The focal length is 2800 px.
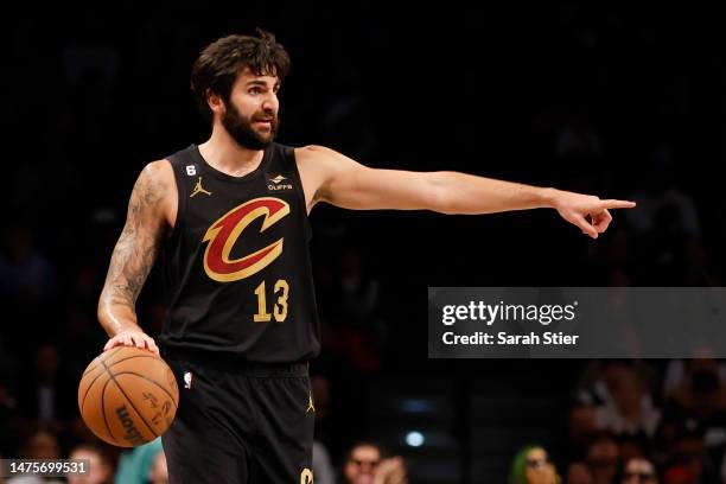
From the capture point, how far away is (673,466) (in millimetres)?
16391

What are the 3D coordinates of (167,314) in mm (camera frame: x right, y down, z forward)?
(-650, 243, 9344)

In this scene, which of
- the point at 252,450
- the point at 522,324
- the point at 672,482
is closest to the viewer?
the point at 252,450

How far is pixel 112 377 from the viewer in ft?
28.5

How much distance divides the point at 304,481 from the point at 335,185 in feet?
3.66

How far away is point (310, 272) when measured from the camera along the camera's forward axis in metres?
9.45

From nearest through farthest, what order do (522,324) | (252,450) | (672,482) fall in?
(252,450), (522,324), (672,482)

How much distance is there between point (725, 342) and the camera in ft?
45.9

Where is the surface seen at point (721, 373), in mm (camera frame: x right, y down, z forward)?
(2224, 812, 17375)

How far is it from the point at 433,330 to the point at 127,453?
8.66ft

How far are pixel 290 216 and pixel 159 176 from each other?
461 mm

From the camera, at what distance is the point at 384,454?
16.3 meters

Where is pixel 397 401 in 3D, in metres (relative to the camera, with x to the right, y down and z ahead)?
(0.24, 1.08, 18.94)

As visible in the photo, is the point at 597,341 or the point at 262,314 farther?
the point at 597,341

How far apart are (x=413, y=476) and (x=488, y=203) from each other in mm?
8441

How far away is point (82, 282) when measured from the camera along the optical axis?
18219mm

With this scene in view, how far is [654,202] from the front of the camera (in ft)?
65.5

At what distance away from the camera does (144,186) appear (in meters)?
9.37

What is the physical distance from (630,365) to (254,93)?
8.39m

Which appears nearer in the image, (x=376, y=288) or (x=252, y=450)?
(x=252, y=450)

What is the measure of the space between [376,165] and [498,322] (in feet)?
23.8

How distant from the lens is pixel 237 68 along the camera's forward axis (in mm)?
9398

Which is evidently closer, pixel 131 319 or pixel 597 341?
pixel 131 319
